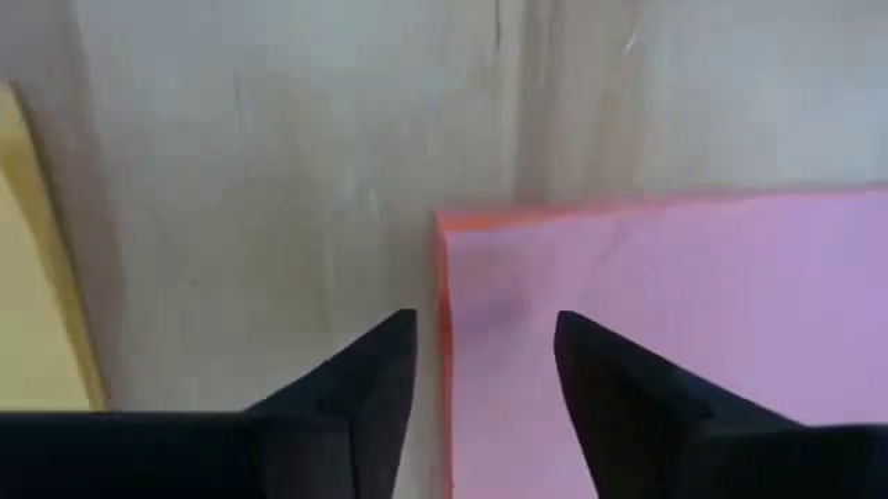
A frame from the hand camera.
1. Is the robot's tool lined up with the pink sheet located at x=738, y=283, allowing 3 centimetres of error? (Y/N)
N
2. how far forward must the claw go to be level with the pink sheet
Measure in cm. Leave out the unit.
3.0
